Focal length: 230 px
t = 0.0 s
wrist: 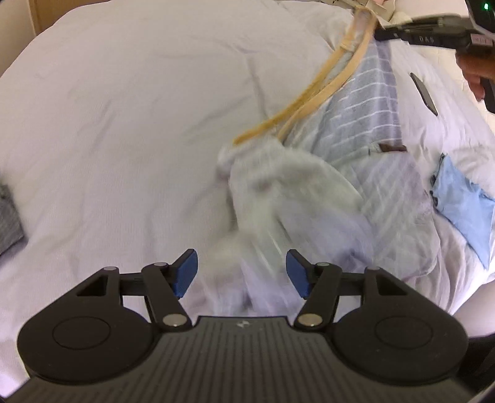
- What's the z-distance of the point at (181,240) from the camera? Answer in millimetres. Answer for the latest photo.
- roughly 263 mm
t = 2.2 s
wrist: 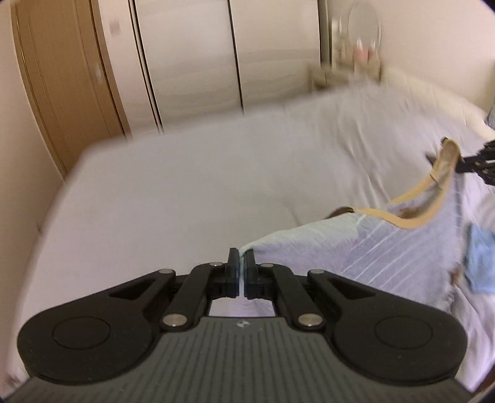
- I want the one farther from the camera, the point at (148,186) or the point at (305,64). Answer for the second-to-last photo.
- the point at (305,64)
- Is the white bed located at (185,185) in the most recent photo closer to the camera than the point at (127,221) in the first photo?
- no
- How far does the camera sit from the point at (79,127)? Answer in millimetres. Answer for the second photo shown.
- roughly 1334 mm
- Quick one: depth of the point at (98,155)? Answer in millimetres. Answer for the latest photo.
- roughly 979 mm
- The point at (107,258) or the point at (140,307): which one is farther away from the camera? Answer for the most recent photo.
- the point at (107,258)
